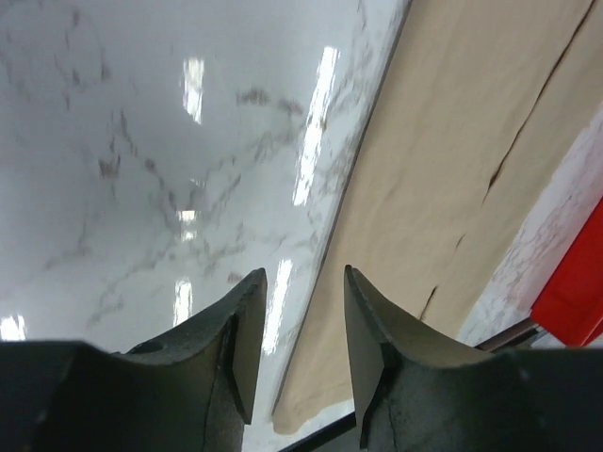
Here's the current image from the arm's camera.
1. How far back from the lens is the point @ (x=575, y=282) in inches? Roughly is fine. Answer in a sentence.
The depth of the point @ (x=575, y=282) is 20 inches.
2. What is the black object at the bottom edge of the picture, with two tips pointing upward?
a gripper
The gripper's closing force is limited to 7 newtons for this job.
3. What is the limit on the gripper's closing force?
7 newtons
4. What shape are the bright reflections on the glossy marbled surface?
thin, straight strips
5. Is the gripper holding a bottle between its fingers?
no
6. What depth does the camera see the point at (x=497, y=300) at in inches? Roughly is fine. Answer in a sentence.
The depth of the point at (x=497, y=300) is 18 inches.
